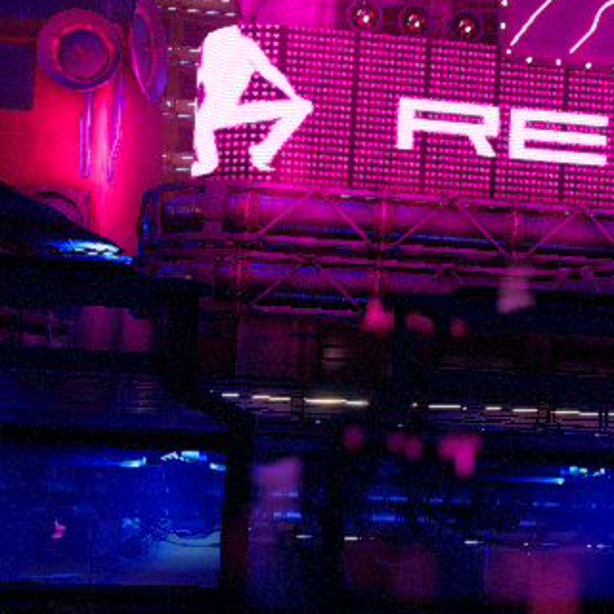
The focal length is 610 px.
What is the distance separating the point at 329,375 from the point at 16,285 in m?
24.8

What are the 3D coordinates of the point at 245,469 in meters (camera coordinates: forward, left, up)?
(1.39, 0.13, -0.37)

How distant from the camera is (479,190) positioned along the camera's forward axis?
80.2ft

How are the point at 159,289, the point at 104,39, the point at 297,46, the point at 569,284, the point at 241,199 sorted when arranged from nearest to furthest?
the point at 159,289, the point at 569,284, the point at 241,199, the point at 297,46, the point at 104,39

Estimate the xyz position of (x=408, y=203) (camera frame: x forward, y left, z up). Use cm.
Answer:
(2575, -440, 420)

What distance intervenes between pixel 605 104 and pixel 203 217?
54.7ft

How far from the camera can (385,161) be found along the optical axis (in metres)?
24.9

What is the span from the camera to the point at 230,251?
76.2ft

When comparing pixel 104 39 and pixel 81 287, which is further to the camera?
pixel 104 39

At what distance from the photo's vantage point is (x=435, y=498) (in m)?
13.5

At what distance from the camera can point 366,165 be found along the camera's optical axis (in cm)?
2499

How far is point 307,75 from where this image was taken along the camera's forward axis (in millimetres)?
25660

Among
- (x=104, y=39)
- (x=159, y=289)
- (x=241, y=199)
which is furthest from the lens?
(x=104, y=39)

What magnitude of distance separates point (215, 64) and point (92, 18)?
38.8 feet

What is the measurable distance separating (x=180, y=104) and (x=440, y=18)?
3473cm

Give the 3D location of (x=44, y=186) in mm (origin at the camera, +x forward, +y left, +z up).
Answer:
(35849, 13173, 5983)

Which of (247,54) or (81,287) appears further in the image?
(247,54)

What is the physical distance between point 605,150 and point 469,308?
87.0ft

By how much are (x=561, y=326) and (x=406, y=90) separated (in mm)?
25638

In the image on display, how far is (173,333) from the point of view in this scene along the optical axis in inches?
57.0

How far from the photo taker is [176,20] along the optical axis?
59.5 m

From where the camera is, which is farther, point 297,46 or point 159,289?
point 297,46

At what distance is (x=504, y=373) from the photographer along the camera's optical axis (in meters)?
1.38
